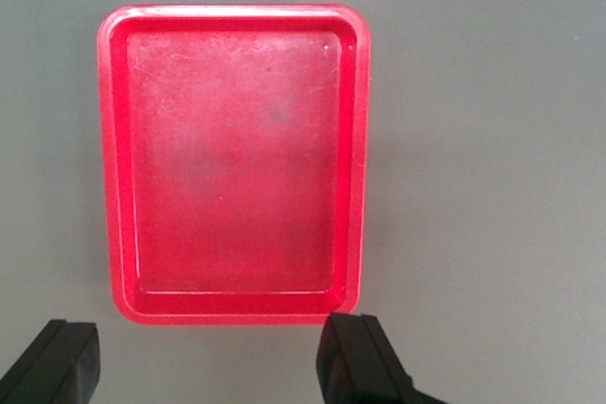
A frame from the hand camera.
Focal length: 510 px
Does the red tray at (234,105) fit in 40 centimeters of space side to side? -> yes
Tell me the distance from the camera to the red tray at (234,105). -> The camera is 52.7 centimeters from the red tray at (234,105).
